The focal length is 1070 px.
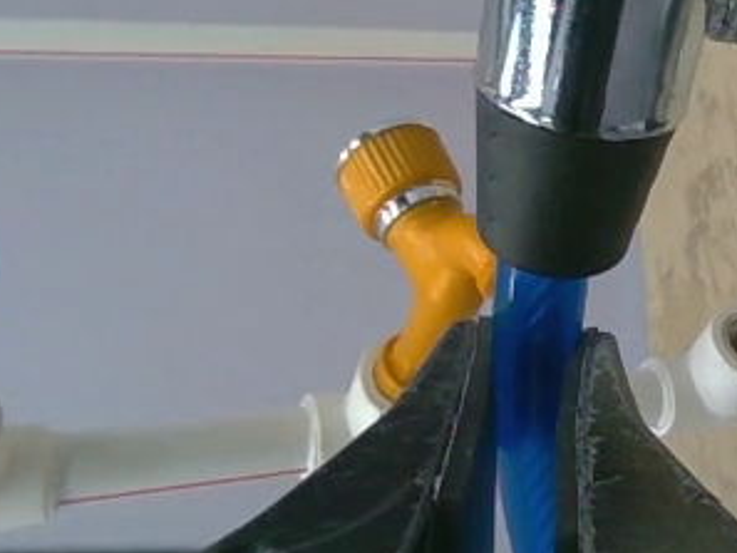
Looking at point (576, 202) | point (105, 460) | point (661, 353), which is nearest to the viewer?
point (576, 202)

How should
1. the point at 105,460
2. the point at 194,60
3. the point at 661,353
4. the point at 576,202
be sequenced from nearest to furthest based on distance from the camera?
the point at 576,202
the point at 105,460
the point at 194,60
the point at 661,353

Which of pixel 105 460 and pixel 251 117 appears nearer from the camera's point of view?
pixel 105 460

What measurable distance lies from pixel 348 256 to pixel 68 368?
0.20 metres

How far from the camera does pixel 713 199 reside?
717 mm

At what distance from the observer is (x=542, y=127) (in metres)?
0.11

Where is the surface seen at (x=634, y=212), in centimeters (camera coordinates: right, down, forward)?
(3.0, -0.7, 11.8)

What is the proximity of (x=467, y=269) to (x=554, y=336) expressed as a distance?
20.3 centimetres

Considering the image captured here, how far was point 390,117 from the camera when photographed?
2.650 feet

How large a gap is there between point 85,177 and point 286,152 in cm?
13.3

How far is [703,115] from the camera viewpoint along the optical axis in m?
0.73

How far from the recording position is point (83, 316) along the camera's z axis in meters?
0.75

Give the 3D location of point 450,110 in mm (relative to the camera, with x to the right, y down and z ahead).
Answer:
(64, -128, 820)

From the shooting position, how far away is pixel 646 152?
0.368 ft

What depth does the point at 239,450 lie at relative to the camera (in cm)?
40.5

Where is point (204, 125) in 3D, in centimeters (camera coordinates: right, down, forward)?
(-11.0, -10.7, 77.2)

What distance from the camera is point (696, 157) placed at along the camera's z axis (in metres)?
0.74

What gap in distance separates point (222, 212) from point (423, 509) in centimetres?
69.9

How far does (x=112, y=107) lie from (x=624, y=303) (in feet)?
1.35

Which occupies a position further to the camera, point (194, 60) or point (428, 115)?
point (428, 115)

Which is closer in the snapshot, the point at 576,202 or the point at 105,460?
the point at 576,202

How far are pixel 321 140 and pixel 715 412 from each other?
16.74 inches

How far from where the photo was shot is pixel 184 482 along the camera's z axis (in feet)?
1.31
